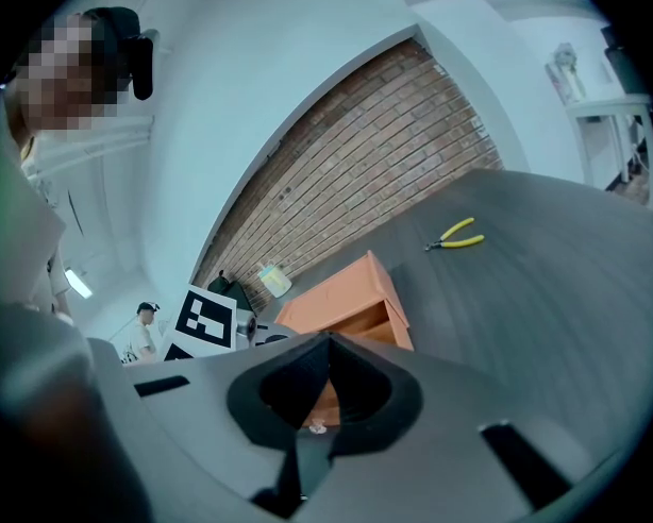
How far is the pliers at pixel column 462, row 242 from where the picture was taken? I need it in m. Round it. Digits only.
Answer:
0.24
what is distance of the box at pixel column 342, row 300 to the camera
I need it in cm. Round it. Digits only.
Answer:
25
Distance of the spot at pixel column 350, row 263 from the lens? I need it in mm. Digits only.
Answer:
562
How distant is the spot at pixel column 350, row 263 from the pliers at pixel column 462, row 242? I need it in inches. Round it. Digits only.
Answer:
14
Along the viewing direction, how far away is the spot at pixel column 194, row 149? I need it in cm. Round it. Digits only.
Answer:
79
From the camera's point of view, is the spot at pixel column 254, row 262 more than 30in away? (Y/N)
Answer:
Y
